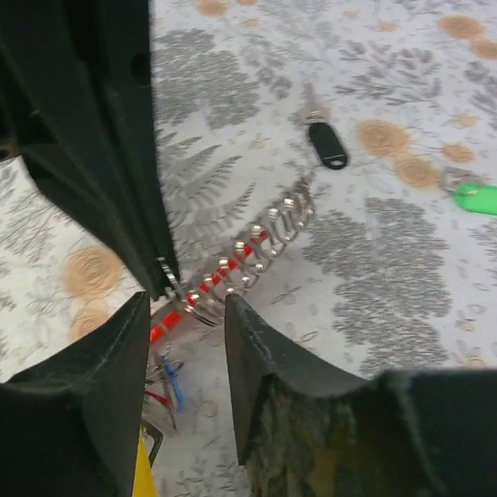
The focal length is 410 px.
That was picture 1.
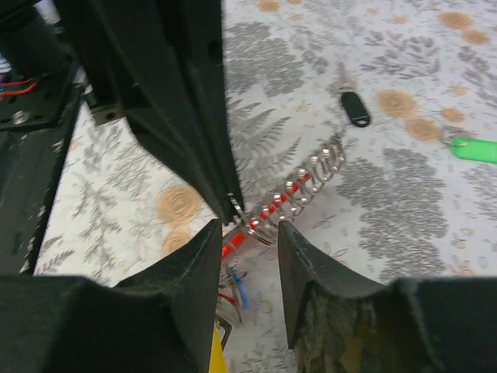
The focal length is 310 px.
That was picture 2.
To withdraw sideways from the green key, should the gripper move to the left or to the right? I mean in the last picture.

Left.

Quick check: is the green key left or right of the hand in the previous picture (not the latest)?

Right.

